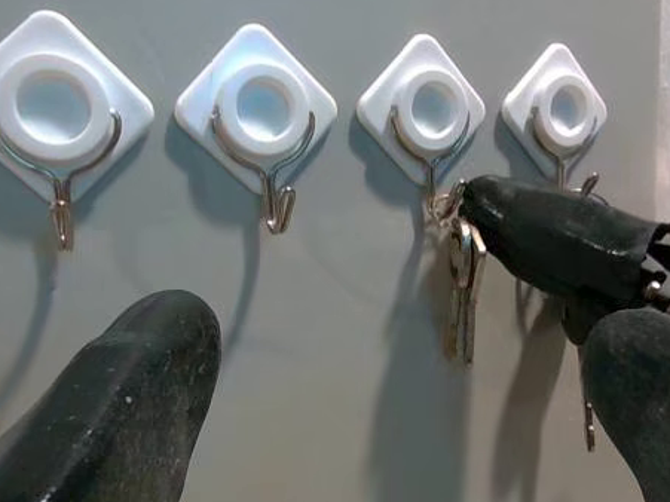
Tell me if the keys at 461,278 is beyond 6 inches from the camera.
yes
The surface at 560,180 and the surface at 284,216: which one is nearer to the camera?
the surface at 284,216
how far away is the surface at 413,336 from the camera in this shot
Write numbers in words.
nine inches
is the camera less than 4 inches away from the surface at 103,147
no
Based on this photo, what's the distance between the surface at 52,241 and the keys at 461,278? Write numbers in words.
five inches
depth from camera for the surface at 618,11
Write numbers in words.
ten inches
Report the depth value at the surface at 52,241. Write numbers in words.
seven inches
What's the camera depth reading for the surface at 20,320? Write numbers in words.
seven inches
